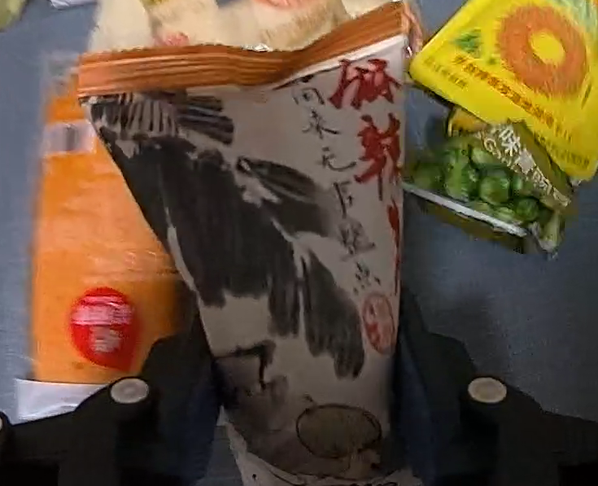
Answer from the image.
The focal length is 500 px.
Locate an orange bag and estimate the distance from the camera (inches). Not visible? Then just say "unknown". (91, 238), 6.4 inches
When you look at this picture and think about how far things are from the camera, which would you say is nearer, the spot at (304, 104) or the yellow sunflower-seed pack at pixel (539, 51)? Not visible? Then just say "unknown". the spot at (304, 104)
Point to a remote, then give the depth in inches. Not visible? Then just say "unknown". unknown
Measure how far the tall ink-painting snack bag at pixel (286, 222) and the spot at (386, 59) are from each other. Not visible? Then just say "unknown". around 1.3 inches
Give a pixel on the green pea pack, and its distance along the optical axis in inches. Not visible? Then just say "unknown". (490, 190), 6.5 inches
